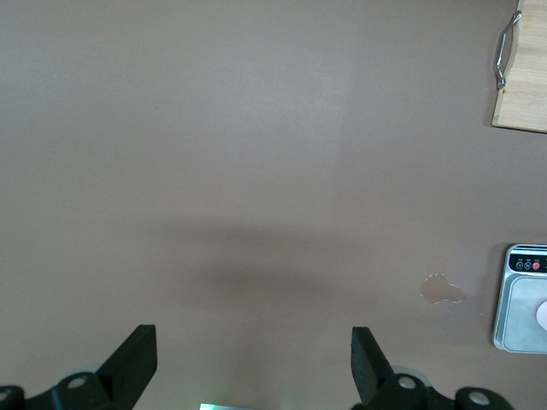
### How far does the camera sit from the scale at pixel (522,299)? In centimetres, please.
Approximately 57.5 centimetres.

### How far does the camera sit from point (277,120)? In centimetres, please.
That's 55.9 centimetres.

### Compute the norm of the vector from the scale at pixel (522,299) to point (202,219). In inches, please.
Around 22.8 inches.

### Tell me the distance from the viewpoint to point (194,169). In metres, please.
0.575 metres.

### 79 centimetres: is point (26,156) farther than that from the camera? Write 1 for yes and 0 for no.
0

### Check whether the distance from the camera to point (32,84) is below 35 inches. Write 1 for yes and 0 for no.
1

